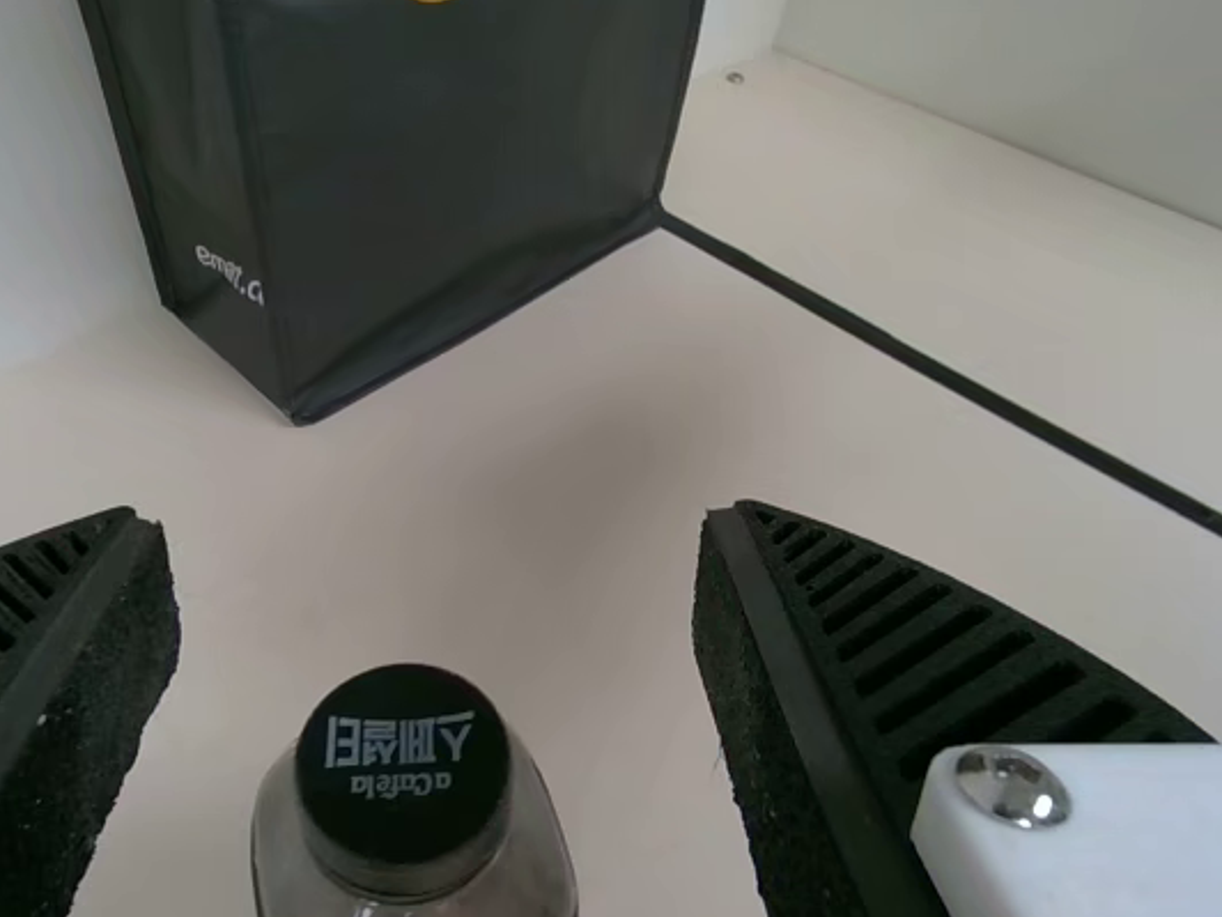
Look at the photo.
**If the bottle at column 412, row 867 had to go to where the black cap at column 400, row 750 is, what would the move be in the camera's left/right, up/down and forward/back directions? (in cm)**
Left 0.3 cm, up 1.6 cm and forward 1.1 cm

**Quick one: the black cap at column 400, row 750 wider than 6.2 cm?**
No

